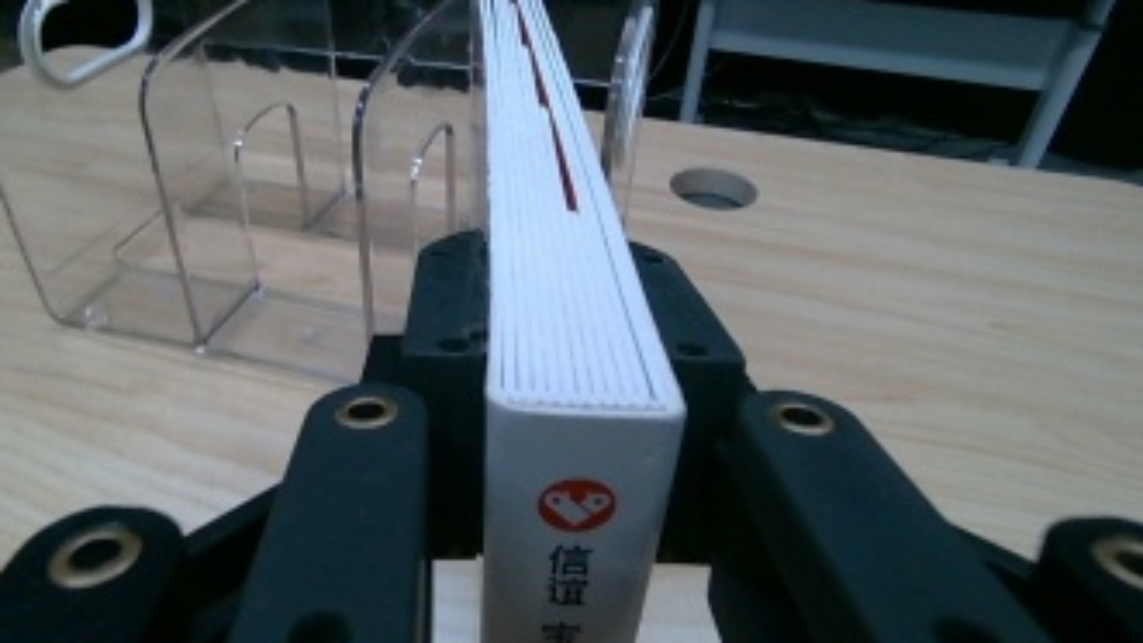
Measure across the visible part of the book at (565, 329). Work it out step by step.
Physical span ≈ 1.6 cm
Edges: (491, 330), (654, 328)
Span in the image = √((654 - 491)² + (330 - 328)²) = 163 px
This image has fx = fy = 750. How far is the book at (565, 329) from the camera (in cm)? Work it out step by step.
Distance from the camera = focal length · physical span / span in the image = 750 · 1.6 / 163 = 7.4 cm
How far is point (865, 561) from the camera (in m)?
0.054
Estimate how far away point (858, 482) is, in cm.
6.3
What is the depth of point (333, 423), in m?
0.070
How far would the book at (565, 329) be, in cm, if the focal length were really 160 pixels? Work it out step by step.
Distance from the camera = focal length · physical span / span in the image = 160 · 1.6 / 163 = 1.6 cm
